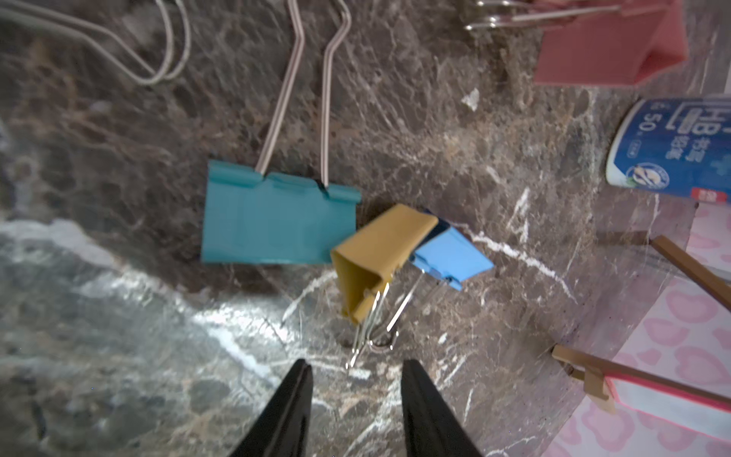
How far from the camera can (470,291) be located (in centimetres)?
18.0

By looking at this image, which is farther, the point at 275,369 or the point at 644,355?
the point at 644,355

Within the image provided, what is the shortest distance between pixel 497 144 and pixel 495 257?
0.08m

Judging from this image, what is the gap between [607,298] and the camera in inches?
14.02

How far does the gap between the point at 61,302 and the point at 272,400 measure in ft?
0.22

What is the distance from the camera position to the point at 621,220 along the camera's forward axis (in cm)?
27.4

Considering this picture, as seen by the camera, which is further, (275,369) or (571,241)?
(571,241)

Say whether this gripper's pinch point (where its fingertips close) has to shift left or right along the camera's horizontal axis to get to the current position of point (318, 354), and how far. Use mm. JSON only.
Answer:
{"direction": "left", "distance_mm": 20}

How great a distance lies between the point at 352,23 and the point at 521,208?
0.15 metres

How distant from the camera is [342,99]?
0.304 ft

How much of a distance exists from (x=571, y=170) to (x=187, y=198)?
0.24m

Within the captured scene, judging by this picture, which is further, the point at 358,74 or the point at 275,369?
the point at 275,369

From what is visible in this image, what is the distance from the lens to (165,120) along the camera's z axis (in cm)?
7.2

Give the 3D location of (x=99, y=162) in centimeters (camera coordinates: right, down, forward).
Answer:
(-6.9, -1.7, 6.8)

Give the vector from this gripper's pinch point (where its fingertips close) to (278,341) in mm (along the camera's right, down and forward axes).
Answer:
(-36, -2, 21)

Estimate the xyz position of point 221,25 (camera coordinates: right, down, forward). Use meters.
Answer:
(-0.037, -0.052, 0.070)

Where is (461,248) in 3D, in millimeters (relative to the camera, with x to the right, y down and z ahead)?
(52, 9, 127)

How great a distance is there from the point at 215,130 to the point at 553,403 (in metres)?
0.60

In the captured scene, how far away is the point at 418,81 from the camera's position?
0.343 ft

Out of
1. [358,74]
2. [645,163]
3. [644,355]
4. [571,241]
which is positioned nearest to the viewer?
[358,74]

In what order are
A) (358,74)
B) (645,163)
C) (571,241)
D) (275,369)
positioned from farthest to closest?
1. (571,241)
2. (645,163)
3. (275,369)
4. (358,74)

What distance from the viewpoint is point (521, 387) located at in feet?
1.03

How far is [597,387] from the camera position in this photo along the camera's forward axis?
0.27 m

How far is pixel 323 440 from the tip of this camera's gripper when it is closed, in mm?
99

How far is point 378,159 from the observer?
10.8cm

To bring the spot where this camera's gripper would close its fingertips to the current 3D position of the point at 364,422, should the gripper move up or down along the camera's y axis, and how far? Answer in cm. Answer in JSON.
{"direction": "down", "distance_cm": 7.4}
